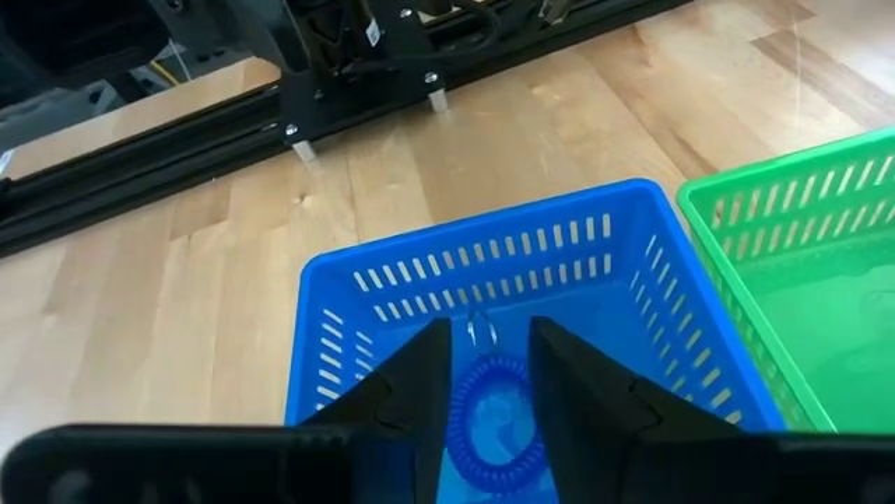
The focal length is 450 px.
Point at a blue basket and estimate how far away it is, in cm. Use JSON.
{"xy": [579, 258], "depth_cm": 20.6}
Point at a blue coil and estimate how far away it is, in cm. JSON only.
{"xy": [498, 478], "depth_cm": 17.8}
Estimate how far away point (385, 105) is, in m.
0.318
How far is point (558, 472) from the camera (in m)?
0.085
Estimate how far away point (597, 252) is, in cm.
20.5
